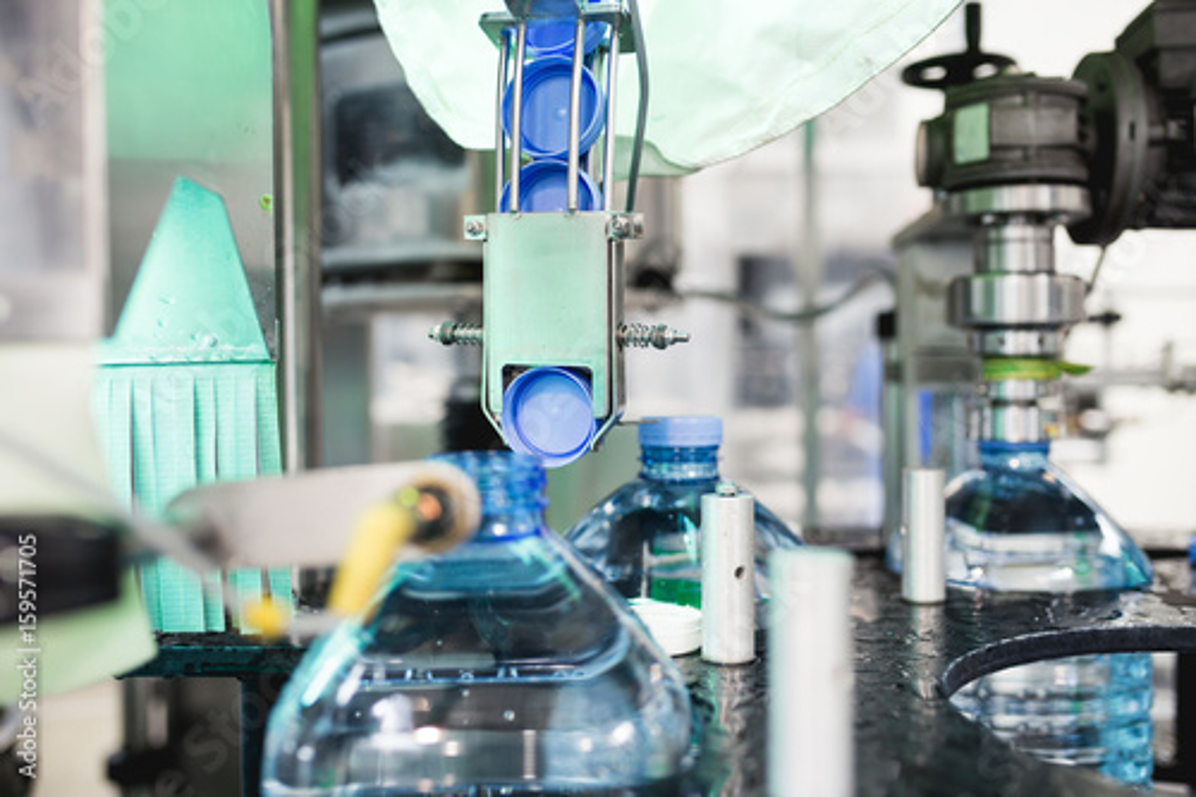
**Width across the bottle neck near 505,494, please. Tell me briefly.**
Probably around 1.4 in.

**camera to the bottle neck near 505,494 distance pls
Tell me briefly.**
22.7 in or so.

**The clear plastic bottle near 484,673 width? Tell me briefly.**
6.0 in or so.

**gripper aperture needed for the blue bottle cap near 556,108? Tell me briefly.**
Roughly 1.8 in.

